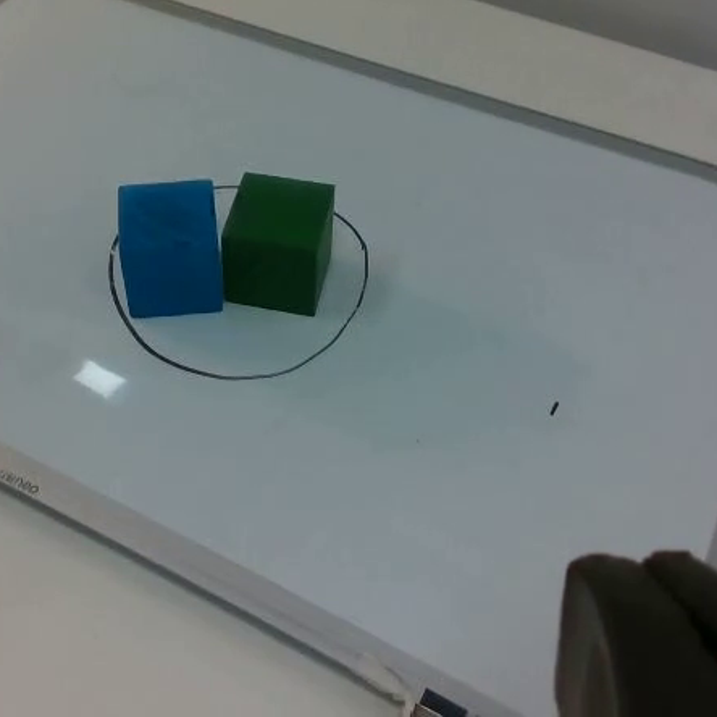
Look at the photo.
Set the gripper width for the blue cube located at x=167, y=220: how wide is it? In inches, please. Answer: 1.9 in
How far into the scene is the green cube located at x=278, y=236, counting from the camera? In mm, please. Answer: 479 mm
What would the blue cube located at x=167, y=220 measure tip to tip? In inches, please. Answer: 2.7 in
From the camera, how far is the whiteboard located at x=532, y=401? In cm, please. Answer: 47.8 cm
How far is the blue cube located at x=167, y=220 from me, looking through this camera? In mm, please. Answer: 488 mm
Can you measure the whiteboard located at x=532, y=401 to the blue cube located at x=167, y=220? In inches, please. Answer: 7.9 in
